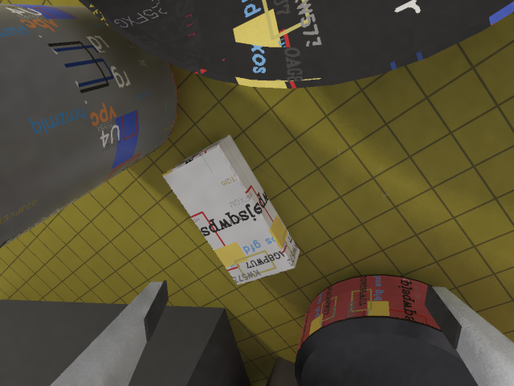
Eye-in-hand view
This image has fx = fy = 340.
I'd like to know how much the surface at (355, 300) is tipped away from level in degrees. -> 90
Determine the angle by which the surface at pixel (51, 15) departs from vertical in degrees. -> 0
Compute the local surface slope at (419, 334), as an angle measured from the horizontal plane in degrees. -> 45
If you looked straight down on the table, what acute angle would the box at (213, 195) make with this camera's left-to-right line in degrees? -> 58
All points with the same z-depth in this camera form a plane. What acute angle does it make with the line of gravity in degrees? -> 59
